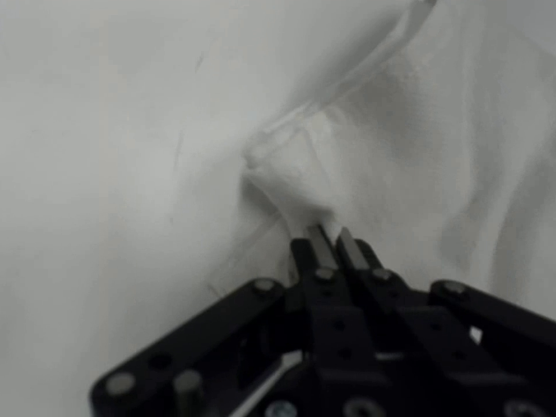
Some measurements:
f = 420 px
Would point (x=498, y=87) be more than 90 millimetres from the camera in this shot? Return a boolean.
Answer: true
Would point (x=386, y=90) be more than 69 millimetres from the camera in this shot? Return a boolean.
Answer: true
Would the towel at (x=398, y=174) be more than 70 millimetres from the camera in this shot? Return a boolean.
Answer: true
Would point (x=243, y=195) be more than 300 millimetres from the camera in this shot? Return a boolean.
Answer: false
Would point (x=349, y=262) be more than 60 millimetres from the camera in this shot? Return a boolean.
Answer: true
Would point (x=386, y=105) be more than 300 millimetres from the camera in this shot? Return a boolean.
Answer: false
